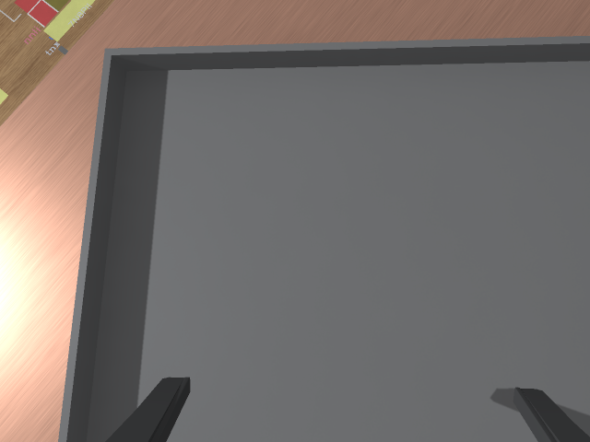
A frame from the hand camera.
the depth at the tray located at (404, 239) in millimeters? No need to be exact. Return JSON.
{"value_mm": 219}
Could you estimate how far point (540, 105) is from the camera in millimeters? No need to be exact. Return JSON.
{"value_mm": 221}
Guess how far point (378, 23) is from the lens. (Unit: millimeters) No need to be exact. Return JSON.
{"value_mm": 244}
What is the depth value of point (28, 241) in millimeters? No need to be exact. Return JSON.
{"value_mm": 248}
